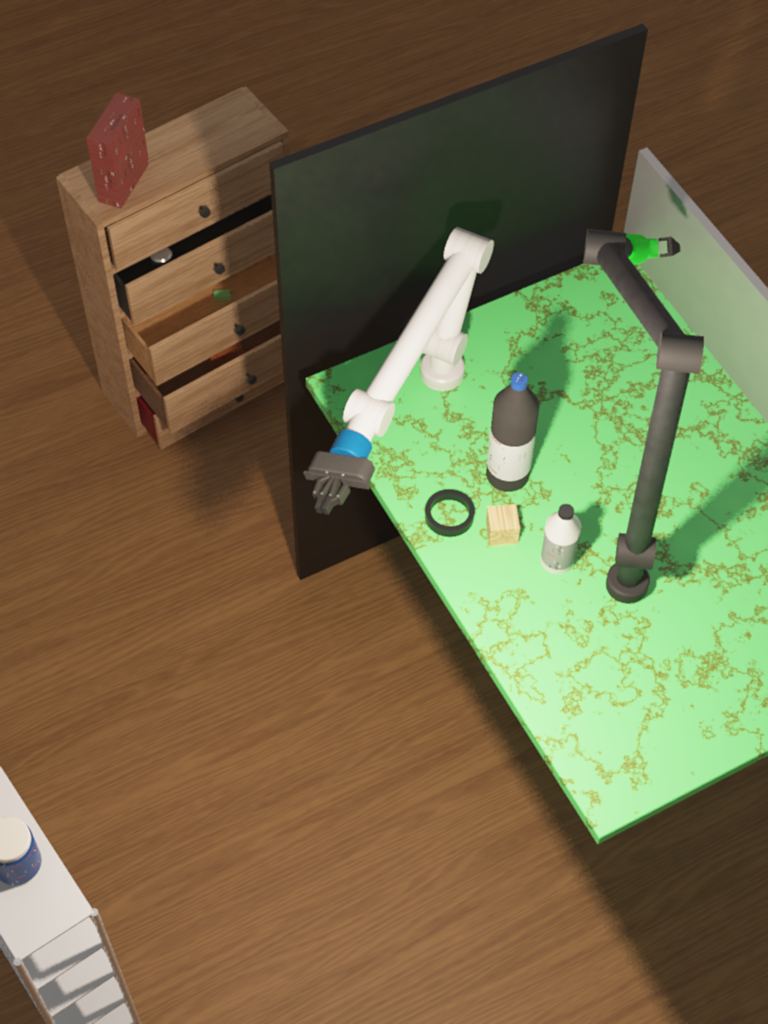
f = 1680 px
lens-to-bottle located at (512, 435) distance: 3.20 metres
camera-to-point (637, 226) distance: 3.62 metres
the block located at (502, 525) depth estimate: 3.25 metres
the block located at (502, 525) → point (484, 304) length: 0.71 metres
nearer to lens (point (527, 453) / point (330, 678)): Point (527, 453)
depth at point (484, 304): 3.76 metres
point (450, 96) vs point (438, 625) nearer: Point (450, 96)
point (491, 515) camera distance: 3.26 metres
